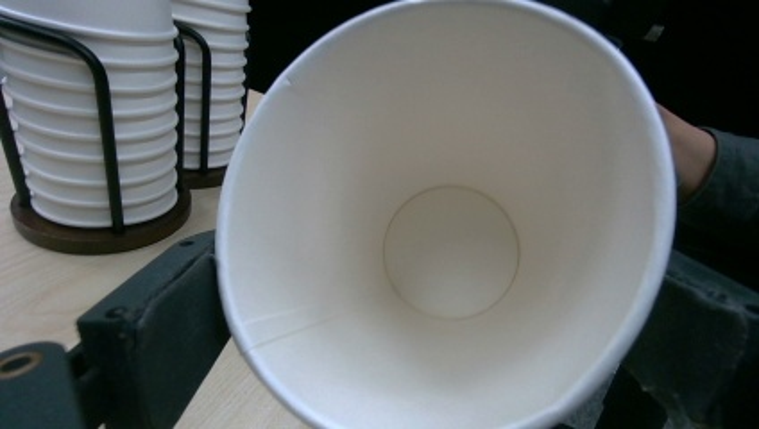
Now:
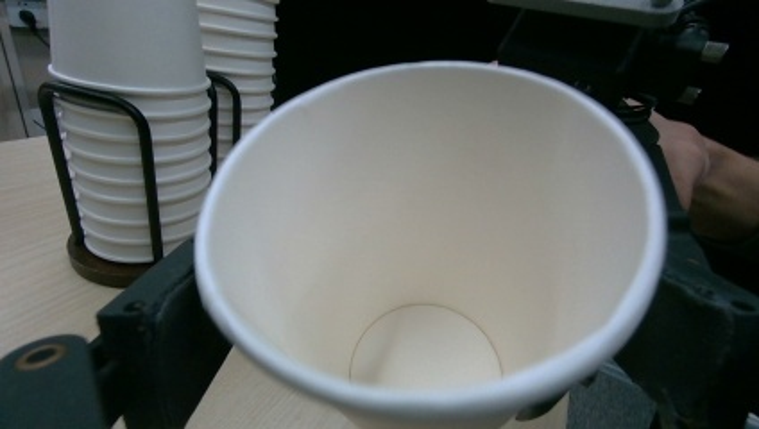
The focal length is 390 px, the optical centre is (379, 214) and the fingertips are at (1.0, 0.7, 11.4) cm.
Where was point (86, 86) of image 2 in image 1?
[31, 22]
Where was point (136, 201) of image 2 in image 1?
[92, 158]
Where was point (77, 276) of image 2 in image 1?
[23, 240]
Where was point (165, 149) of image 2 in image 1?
[126, 102]
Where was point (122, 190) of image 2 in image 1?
[75, 145]
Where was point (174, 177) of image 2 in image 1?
[136, 135]
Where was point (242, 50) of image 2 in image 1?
[214, 1]
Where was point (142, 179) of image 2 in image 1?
[98, 134]
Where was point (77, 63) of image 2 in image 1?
out of view
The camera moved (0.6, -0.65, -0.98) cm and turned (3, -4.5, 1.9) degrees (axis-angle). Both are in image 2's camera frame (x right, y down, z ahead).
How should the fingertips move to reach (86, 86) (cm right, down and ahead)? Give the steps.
In image 1: (31, 22)
Lens distortion: small
Corrected for the turn = (31, 22) rotated by (-3, 4.5, -1.9) degrees = (84, 68)
Parallax in y = 68 - 86 = -18 px
Pixels from centre = 68 - 214 = -146 px
Depth = (focal length * move down - pixels from centre * move ahead) / parallax = (390 * (-0.65) - (-146) * (-0.98)) / (-18) = (-253.5 - 143.08) / (-18) = -396.58 / (-18) = 22.0 cm
Right of the camera: about -16.7 cm
Down from the camera: about -7.4 cm
Offset = (right, down, depth) - fingertips = (-16.7, -7.4, 22.0) - (1.0, 0.7, 11.4) = (-17.7, -8.1, 10.6) cm
Would closing now pinch that exact spot? no
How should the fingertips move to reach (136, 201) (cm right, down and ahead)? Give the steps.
In image 1: (92, 158)
Lens distortion: small
Corrected for the turn = (92, 158) rotated by (-3, 4.5, -1.9) degrees = (137, 190)
Parallax in y = 190 - 201 = -11 px
Pixels from centre = 190 - 214 = -24 px
Depth = (focal length * move down - pixels from centre * move ahead) / parallax = (390 * (-0.65) - (-24) * (-0.98)) / (-11) = (-253.5 - 23.52) / (-11) = -277.02 / (-11) = 25.2 cm
Right of the camera = (x - centre x) * depth / focal length = (136 - 379) * 25.2 / 390 = -15.7 cm
Down from the camera = (y - centre y) * depth / focal length = (201 - 214) * 25.2 / 390 = -0.8 cm
Offset = (right, down, depth) - fingertips = (-15.7, -0.8, 25.2) - (1.0, 0.7, 11.4) = (-16.7, -1.5, 13.8) cm
Would closing now pinch that exact spot? no
